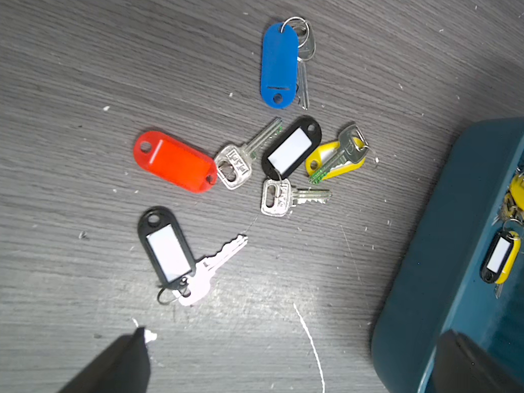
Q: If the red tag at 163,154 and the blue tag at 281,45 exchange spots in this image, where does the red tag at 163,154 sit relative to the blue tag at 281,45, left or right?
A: right
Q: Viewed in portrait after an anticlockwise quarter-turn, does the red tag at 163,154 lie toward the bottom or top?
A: bottom
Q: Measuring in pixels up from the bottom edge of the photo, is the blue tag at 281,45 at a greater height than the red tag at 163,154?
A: yes
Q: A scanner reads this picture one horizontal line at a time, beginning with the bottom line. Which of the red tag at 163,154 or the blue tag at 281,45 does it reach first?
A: the red tag
